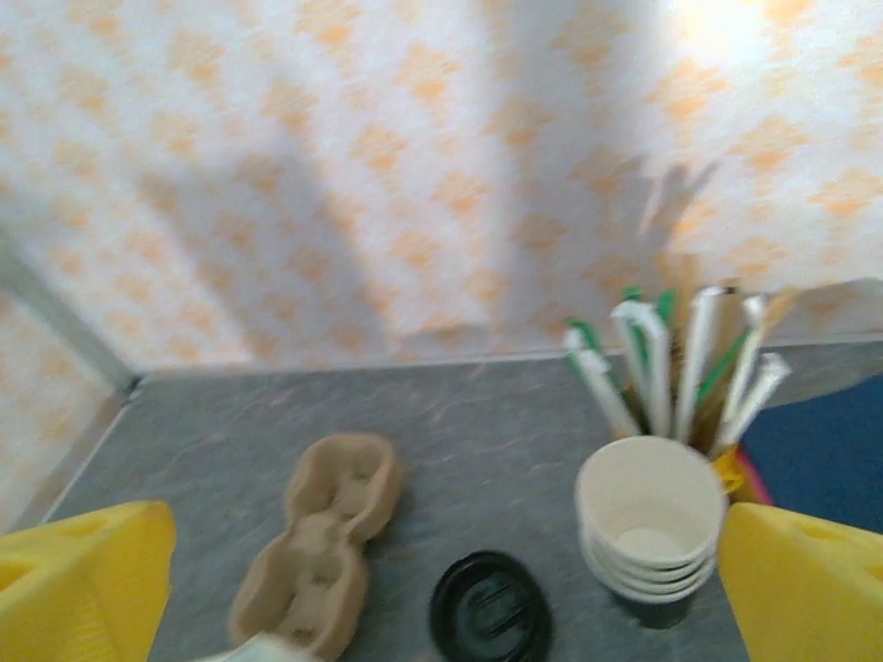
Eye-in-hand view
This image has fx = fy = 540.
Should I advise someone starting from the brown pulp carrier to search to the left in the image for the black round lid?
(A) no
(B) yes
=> A
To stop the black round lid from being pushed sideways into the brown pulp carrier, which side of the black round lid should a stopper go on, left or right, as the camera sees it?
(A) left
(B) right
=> A
